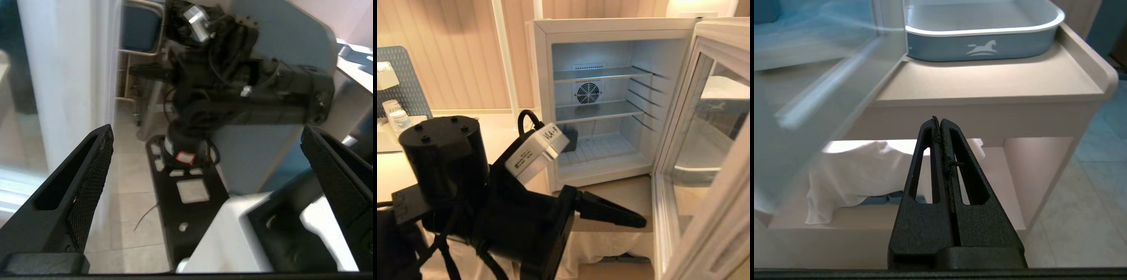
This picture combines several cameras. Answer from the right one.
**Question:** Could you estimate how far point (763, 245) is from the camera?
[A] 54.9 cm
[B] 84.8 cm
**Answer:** B

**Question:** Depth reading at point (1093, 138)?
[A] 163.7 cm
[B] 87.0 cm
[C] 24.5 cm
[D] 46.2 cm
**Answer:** A

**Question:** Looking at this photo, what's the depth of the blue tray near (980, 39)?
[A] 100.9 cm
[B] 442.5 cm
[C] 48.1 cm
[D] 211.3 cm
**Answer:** C

